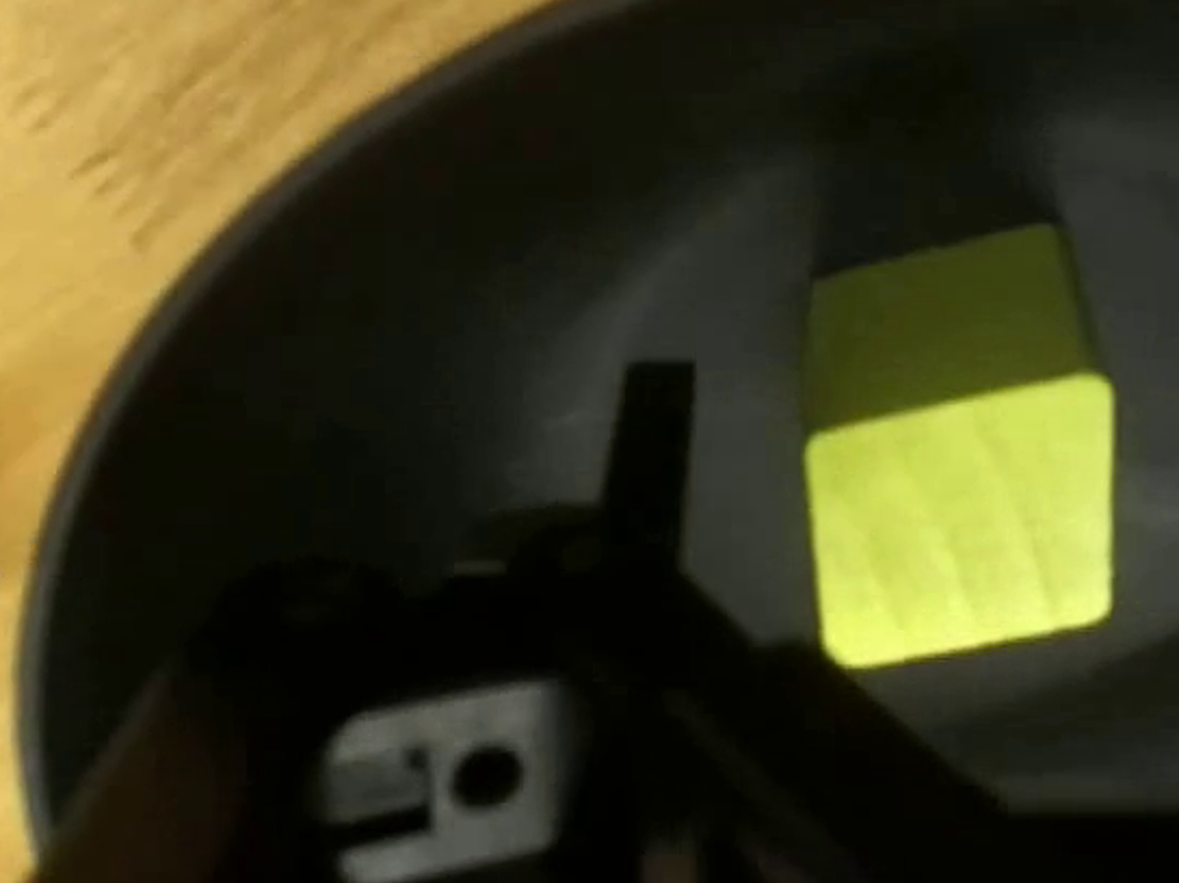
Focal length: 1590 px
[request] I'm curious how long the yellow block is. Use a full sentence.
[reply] At its longest, the yellow block measures roughly 42 millimeters.
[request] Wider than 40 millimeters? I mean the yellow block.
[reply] no
